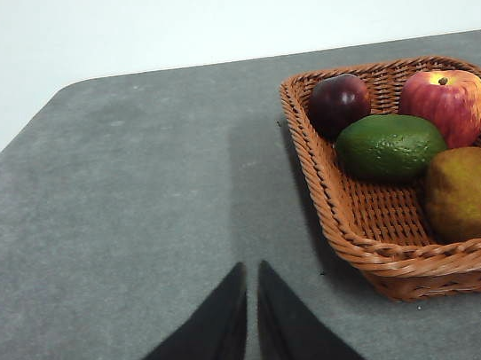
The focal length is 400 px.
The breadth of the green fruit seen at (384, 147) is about 55 mm.
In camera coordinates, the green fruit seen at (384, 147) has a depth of 311 mm.
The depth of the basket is 300 mm.
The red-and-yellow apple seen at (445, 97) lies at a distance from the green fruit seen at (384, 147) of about 69 mm.
